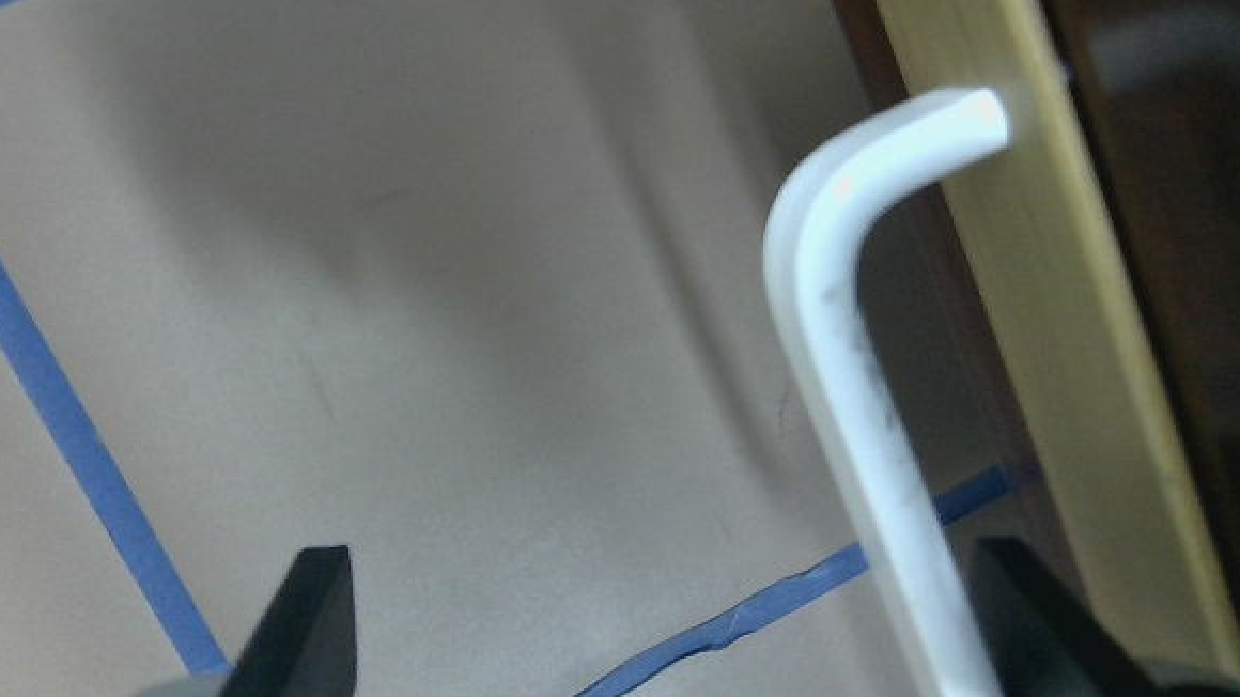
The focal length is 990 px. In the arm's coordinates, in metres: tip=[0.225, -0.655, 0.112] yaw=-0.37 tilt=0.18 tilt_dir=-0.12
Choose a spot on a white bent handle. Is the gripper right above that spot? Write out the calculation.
White bent handle: at (899, 150)
Where the gripper would land: (550, 388)
Gap right in the image ~ 0.026 m
Gap up in the image ~ 0.067 m
Image right, in the arm's axes = (cos(yaw), sin(yaw)) = (cos(-0.37), sin(-0.37)) = (0.932, -0.362)
Image up, in the arm's axes = (-sin(yaw), cos(yaw)) = (0.362, 0.932)
Move = gap right * image right + gap up * image up = 0.026 * (0.932, -0.362) + 0.067 * (0.362, 0.932) = (0.048, 0.053) m
Target = tip + move = (0.225, -0.655) + (0.048, 0.053) = (0.273, -0.602) m
Distance to move = sqrt(0.048**2 + 0.053**2) = 0.072 m
Lined up (within 0.02 m)? 0.072 >= 0.02, so no
